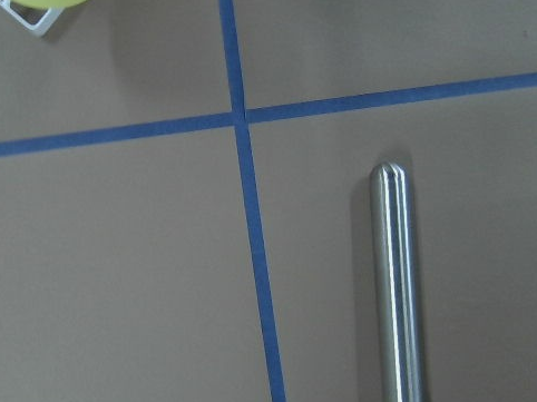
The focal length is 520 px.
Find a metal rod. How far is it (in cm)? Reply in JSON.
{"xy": [398, 317], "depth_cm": 36.2}
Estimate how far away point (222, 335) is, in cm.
36.4
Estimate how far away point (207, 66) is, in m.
0.36
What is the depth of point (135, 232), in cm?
36.0
